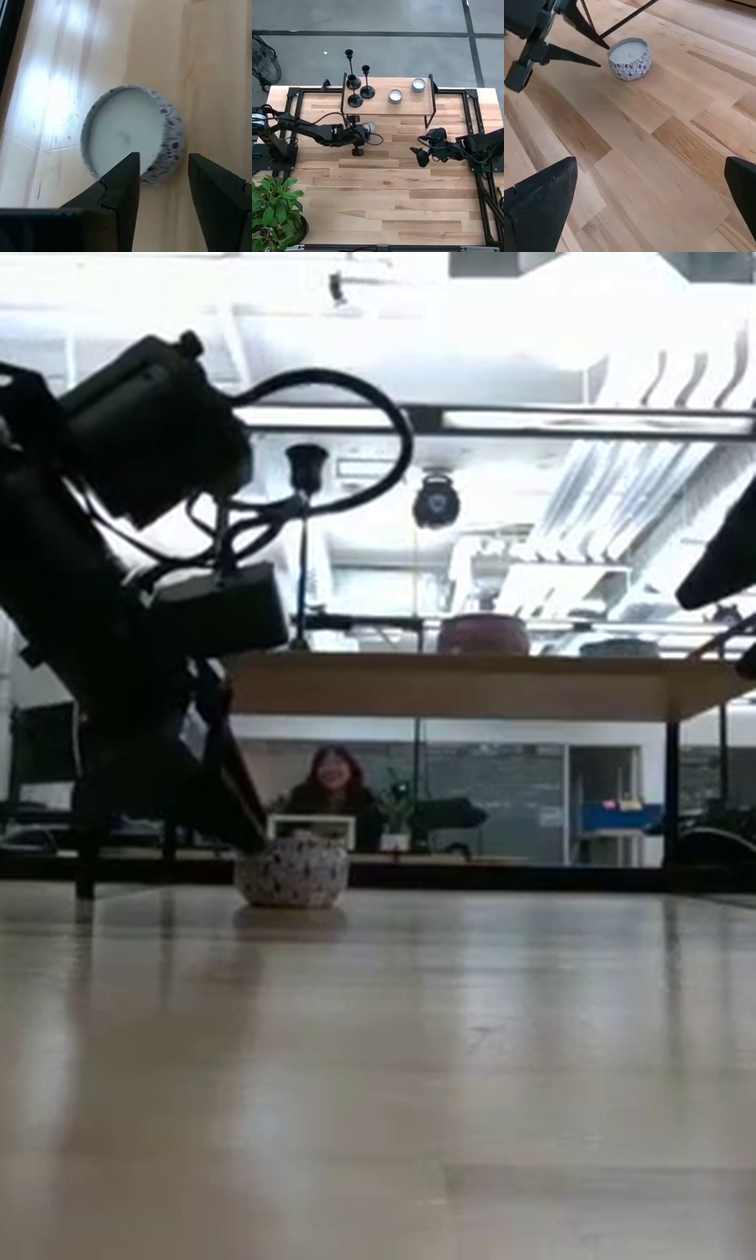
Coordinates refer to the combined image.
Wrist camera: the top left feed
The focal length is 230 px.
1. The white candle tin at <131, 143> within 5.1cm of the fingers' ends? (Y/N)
Y
